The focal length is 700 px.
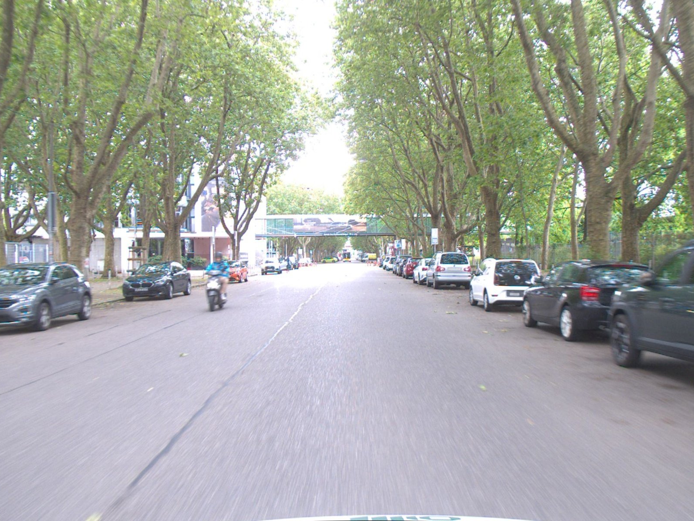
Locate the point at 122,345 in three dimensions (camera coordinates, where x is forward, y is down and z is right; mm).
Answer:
(12713, 1455, -4033)

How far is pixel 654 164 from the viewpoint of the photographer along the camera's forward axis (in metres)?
39.4

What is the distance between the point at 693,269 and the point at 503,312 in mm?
10760

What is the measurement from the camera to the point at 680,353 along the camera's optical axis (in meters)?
8.22

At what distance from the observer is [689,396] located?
24.6 feet

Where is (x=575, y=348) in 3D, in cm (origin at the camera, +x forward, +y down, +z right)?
(1144, 138, 377)

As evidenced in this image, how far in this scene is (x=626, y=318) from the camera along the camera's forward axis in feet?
31.5

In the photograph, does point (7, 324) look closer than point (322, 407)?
No

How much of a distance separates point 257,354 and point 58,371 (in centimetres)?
279

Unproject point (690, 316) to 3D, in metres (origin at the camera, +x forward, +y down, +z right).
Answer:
(7.87, 0.61, 3.92)

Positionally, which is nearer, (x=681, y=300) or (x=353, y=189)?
(x=681, y=300)

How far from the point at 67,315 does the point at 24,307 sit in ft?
7.20

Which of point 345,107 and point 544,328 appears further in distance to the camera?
point 345,107

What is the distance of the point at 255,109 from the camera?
173 ft

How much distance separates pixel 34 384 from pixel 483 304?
15.8 m

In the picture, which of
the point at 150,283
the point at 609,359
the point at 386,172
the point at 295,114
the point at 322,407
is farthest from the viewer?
the point at 386,172

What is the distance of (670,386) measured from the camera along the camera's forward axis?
8.10 meters

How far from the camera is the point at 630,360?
9.49 metres

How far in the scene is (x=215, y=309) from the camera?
67.6 feet

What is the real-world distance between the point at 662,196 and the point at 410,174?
38.9 m

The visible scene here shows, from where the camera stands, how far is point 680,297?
816 centimetres

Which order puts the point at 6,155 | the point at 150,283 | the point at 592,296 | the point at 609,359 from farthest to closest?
the point at 6,155 → the point at 150,283 → the point at 592,296 → the point at 609,359

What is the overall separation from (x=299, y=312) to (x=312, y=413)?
11.8m
